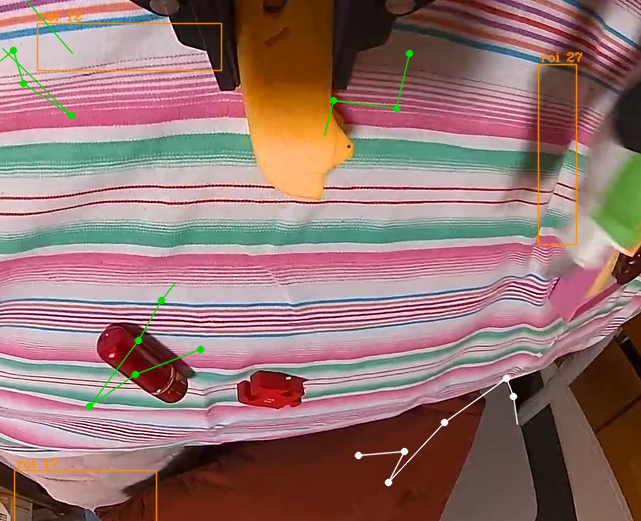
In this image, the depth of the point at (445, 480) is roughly 0.492 meters.
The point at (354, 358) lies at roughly 0.276 meters from the camera.
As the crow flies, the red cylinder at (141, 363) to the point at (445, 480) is 0.493 meters.
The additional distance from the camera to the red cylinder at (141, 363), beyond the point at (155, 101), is 0.092 meters.
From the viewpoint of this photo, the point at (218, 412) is 0.305 meters away.
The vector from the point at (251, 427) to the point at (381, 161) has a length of 0.292 meters.
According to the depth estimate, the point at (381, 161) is 0.155 meters from the camera.
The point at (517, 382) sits 1.007 meters from the camera.
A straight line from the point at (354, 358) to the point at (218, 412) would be 0.127 meters long.
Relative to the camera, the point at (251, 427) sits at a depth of 0.345 meters.
